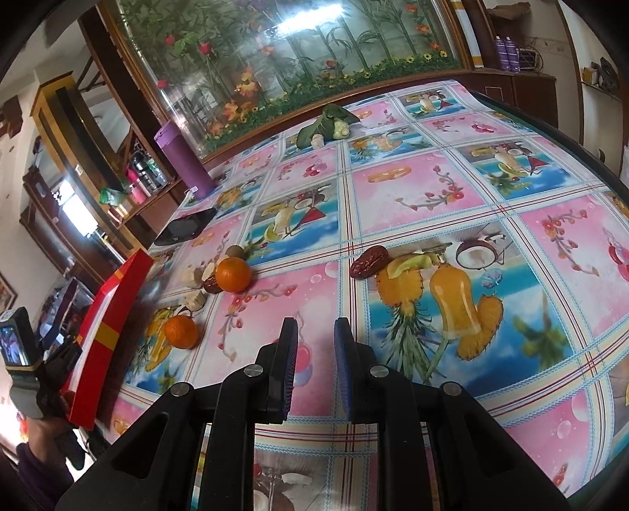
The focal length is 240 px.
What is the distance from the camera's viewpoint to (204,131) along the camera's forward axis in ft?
4.214

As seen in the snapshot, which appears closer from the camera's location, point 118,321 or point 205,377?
point 205,377

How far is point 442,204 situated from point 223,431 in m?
0.226

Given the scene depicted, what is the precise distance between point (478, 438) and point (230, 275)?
8.32 inches

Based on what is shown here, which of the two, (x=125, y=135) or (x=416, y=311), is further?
(x=125, y=135)

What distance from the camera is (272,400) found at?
6.7 centimetres

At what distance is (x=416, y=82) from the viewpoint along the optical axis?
2.935 ft

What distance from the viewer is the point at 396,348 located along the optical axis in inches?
5.12

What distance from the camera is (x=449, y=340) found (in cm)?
11.8

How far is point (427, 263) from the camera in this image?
0.162 metres

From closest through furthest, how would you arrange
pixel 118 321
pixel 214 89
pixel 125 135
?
pixel 118 321 < pixel 214 89 < pixel 125 135

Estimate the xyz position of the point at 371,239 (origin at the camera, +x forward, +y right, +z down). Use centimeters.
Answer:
(20.3, 5.1, -2.0)

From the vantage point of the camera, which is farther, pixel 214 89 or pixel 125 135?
pixel 125 135

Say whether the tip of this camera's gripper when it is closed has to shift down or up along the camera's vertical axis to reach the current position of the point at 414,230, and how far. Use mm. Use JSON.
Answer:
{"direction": "up", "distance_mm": 63}

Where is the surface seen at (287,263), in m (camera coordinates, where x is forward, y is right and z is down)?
(0.228, -0.023, 0.001)

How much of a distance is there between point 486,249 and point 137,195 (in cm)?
208.6

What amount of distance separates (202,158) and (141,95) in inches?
31.23

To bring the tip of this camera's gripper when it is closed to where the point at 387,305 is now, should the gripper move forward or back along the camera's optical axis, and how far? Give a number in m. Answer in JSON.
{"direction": "forward", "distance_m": 0.025}

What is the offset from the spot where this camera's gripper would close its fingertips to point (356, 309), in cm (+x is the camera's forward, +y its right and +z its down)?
(3.2, 2.9, -0.4)

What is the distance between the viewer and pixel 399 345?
131 mm

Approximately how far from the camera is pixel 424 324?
0.434 ft

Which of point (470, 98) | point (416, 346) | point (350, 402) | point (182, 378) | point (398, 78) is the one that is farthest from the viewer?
point (398, 78)

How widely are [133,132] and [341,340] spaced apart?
2259 millimetres

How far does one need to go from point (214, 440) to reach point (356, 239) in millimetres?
189

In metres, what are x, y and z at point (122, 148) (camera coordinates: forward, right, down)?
(1.546, -1.774, -1.061)

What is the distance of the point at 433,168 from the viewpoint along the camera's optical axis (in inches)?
9.40

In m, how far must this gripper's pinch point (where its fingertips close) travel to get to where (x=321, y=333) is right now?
0.033
